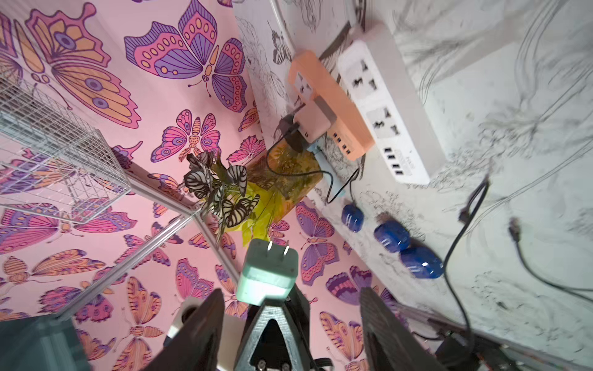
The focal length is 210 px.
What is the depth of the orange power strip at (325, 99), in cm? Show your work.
Real size ≈ 15.5 cm
Edges: (294, 58), (366, 151)
Size in the image = sqrt((366 - 294)^2 + (151 - 58)^2) = 118 px
Depth = focal length * real size / size in the image = 210 * 15.5 / 118 = 27.6 cm
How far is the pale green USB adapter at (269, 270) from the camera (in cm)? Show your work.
Real size ≈ 5.1 cm
Edges: (260, 305), (277, 244)
Size in the image = sqrt((277 - 260)^2 + (305 - 244)^2) = 63 px
Depth = focal length * real size / size in the image = 210 * 5.1 / 63 = 17.0 cm
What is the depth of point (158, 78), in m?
0.439
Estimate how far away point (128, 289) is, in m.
0.802
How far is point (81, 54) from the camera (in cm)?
33.7
